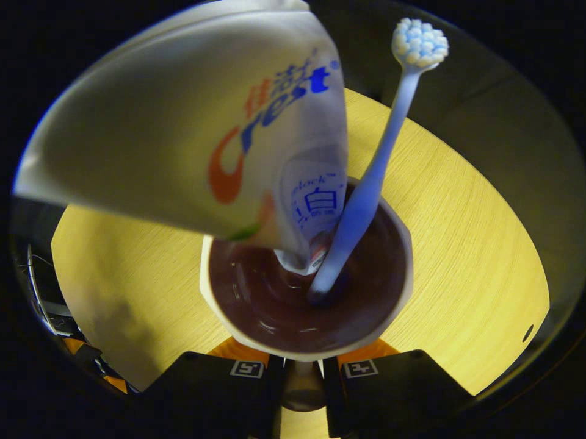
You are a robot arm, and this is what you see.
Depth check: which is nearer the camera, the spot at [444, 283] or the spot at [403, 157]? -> the spot at [444, 283]
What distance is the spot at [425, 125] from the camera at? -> roughly 22.0 centimetres
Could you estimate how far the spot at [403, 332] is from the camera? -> roughly 13.8 centimetres
